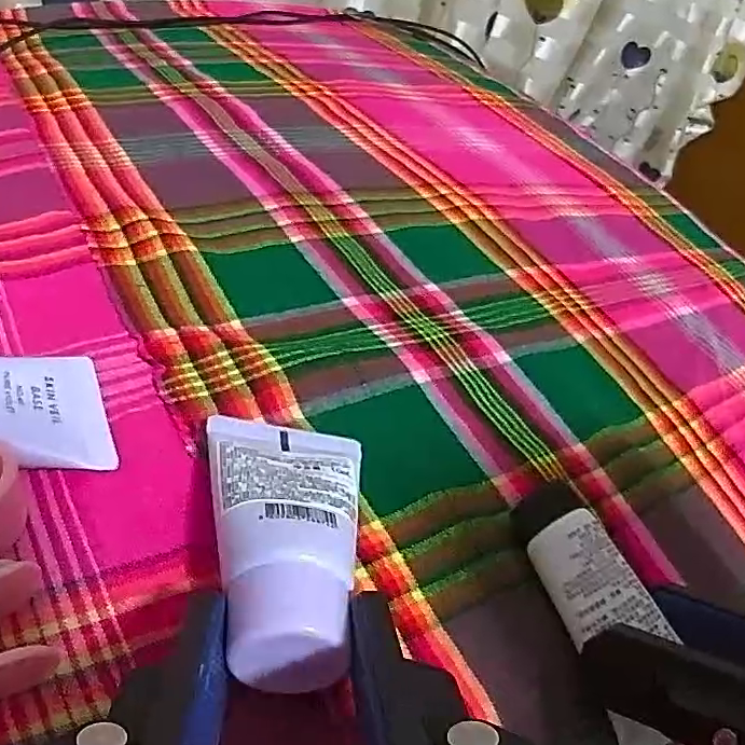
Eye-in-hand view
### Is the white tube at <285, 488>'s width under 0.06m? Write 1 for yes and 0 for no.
1

